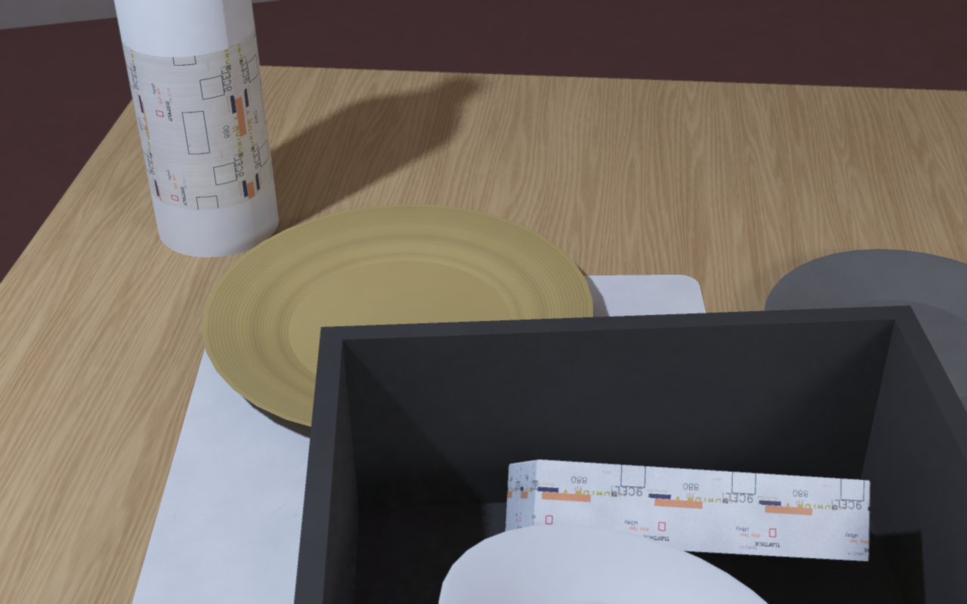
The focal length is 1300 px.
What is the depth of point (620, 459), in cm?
69.9
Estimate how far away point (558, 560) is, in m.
0.561
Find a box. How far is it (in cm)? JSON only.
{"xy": [697, 507], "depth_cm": 58.6}
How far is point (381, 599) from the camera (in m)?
0.660
